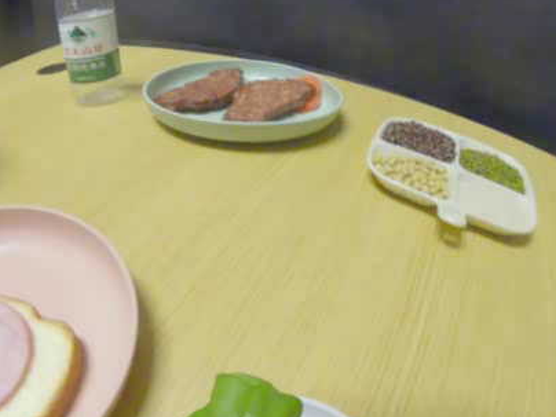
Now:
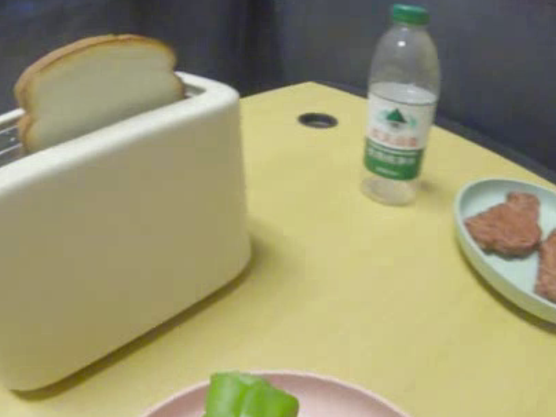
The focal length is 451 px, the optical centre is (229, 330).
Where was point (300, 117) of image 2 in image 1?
[39, 70]
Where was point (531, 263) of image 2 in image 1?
[225, 109]
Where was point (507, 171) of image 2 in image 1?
[216, 59]
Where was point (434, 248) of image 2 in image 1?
[131, 124]
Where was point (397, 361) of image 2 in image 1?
[86, 201]
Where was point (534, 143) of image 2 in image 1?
[261, 40]
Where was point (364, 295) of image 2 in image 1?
[62, 167]
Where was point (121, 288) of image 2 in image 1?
out of view
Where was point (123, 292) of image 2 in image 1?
out of view
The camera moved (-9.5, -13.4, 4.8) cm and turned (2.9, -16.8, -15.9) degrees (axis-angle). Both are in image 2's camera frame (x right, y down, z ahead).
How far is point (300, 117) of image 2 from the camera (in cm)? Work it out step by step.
Same point in image 1: (39, 70)
Lens distortion: too large to triangulate
Estimated depth ≈ 56.5 cm
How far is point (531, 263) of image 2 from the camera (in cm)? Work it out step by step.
Same point in image 1: (225, 109)
Lens distortion: too large to triangulate
Estimated depth ≈ 34.1 cm
